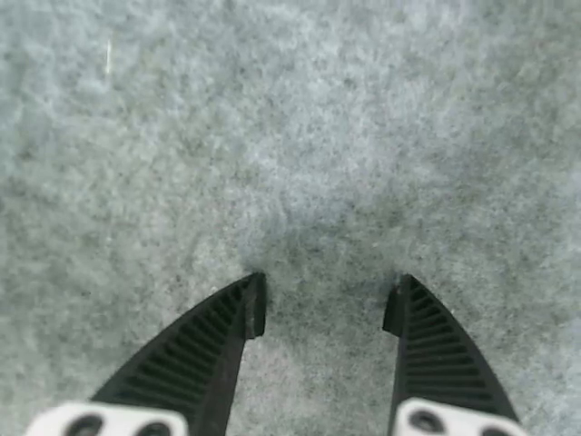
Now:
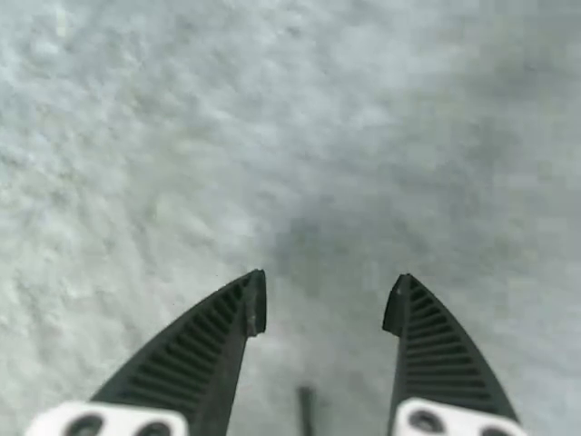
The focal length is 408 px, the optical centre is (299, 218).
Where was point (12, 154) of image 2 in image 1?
[42, 192]
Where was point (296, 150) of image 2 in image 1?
[349, 202]
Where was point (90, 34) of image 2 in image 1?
[140, 70]
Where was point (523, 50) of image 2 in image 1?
out of view
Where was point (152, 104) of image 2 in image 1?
[200, 148]
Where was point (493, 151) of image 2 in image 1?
[555, 214]
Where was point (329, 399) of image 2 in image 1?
out of view
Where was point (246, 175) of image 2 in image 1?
[293, 226]
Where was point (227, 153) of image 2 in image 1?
[275, 203]
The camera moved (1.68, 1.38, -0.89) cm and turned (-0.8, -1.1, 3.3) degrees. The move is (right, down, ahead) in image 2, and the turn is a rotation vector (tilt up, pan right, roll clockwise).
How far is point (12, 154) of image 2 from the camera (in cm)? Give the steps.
In image 1: (42, 192)
Lens distortion: small
Without the rotation = (42, 192) rotated by (0.8, 1.1, -3.3) degrees = (51, 201)
Shift in y = 201 − 154 = 47 px
Pixels from centre = 201 − 218 = -17 px
Depth = (focal length × move down − pixels from centre × move ahead) / shift = (408 × 1.38 − (-17) × (-0.89)) / 47 = (563.04 − 15.13) / 47 = 547.91 / 47 = 11.7 cm
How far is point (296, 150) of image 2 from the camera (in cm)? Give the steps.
In image 1: (349, 202)
Lens distortion: small
Without the rotation = (349, 202) rotated by (0.8, 1.1, -3.3) degrees = (356, 193)
Shift in x = 356 − 296 = 60 px
Pixels from centre = 356 − 299 = 57 px
Depth = (focal length × move right − pixels from centre × move ahead) / shift = (408 × 1.68 − 57 × (-0.89)) / 60 = (685.44 − (-50.73)) / 60 = 736.17 / 60 = 12.3 cm
